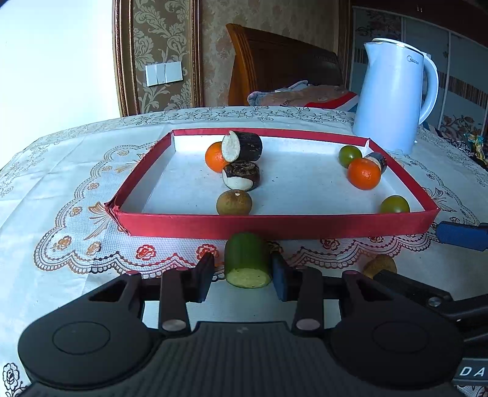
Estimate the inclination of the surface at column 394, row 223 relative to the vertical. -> about 9°
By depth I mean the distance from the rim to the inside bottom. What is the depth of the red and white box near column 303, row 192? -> about 31 millimetres
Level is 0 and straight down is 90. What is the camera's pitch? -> about 36°
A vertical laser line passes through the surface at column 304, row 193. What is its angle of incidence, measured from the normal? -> about 1°
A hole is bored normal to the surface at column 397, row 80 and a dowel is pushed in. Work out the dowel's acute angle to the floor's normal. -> about 86°
